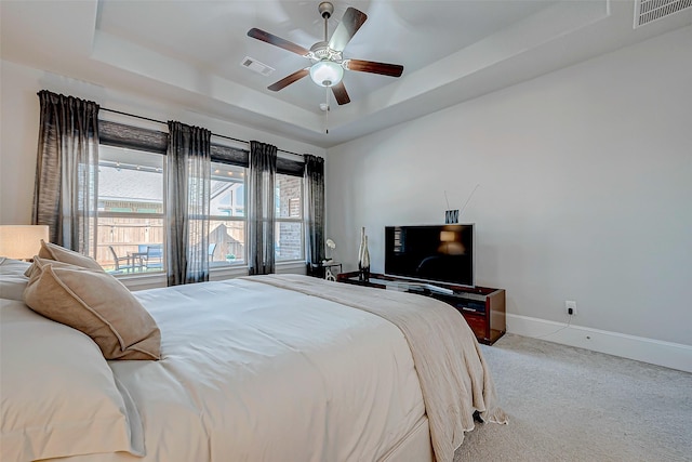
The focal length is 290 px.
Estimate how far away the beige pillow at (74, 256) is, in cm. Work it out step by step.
Endpoints: (40, 248), (103, 269)
True size ≈ 30.7 cm
Size in the image = √((103 − 40)² + (269 − 248)²) = 66 px
Depth = focal length × true size / size in the image = 290 × 30.7 / 66 = 134.9 cm
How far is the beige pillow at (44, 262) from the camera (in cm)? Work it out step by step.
Endpoints: (28, 279), (86, 268)
True size ≈ 20.2 cm
Size in the image = √((86 − 28)² + (279 − 268)²) = 59 px
Depth = focal length × true size / size in the image = 290 × 20.2 / 59 = 99.3 cm
